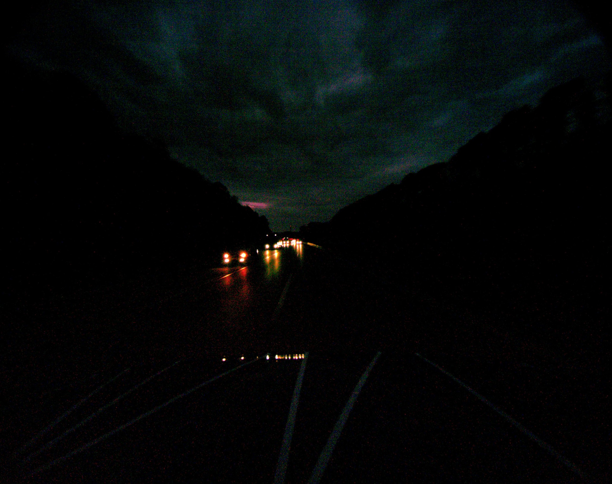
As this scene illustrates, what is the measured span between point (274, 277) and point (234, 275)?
8.99 ft

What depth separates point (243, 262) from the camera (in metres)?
15.9

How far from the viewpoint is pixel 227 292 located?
743cm

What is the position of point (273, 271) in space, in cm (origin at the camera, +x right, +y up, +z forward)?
(-199, -155, 1251)

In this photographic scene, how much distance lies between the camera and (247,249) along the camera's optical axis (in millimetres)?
17936

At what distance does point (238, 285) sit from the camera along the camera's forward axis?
28.7 feet

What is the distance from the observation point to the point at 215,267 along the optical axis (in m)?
15.6

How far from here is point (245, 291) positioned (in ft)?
24.7

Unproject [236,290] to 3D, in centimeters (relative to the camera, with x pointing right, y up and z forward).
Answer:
(-254, -166, 774)

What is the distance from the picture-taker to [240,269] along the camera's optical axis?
14116mm

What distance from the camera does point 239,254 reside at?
16.0 meters

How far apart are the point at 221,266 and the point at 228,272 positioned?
3.60 m

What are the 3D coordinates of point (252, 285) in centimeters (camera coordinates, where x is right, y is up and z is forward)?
(-215, -162, 851)

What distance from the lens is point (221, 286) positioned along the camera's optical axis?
342 inches
